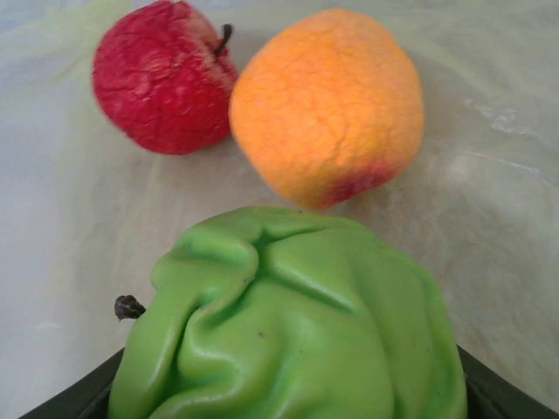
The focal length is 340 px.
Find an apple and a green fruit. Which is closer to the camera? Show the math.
Apple: pixel (162, 78), depth ≈ 13.3 cm
Green fruit: pixel (288, 324), depth ≈ 6.4 cm
Comparison: 6.4 < 13.3
Answer: green fruit
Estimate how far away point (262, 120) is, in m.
0.107
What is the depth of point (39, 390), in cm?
15.9
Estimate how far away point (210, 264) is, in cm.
7.4
